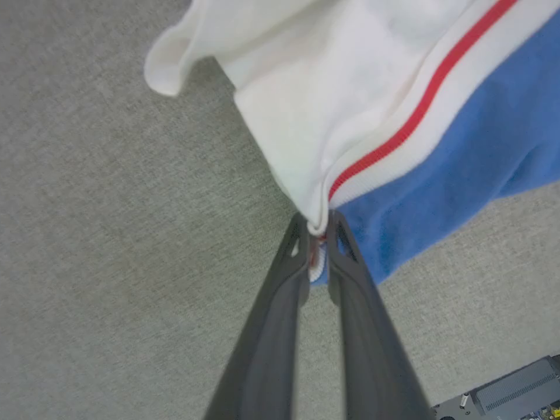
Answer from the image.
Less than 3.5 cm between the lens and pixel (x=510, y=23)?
No.

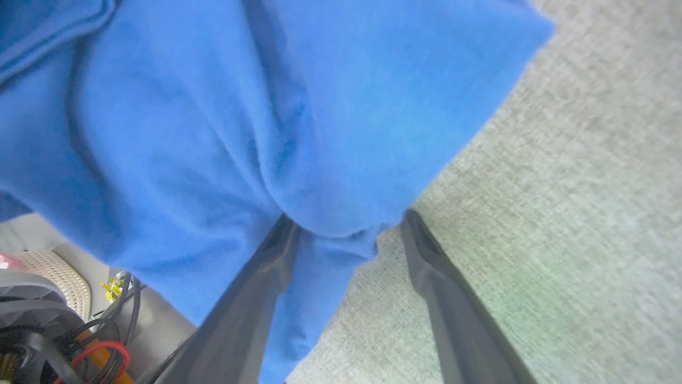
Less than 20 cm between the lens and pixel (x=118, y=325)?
No.

